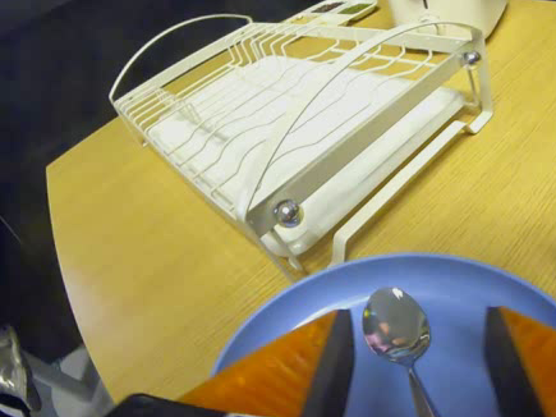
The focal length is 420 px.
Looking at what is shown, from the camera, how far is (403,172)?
31.4cm

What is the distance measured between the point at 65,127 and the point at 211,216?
0.897m

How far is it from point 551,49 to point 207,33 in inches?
38.11

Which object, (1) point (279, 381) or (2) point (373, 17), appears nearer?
(1) point (279, 381)

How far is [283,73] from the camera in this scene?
0.551 metres

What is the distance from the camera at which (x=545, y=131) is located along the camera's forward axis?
11.72 inches

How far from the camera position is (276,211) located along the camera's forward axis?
240mm

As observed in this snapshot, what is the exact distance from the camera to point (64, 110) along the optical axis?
105.2 cm

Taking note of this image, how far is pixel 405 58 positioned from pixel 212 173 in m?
0.286

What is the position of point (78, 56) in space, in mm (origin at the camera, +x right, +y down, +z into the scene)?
(-585, -421, 987)

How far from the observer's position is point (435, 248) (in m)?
0.272

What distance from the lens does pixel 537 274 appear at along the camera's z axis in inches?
8.54

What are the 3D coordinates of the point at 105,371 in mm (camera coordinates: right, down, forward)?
(-170, 169, 330)

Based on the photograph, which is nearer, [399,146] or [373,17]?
[399,146]

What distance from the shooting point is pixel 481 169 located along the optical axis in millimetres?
304

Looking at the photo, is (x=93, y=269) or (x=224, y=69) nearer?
(x=93, y=269)

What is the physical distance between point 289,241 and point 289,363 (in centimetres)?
19.4

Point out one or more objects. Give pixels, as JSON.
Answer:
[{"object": "white wire dish rack", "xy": [307, 119]}, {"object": "blue plate", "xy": [473, 298]}, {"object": "metal spoon", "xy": [399, 330]}]
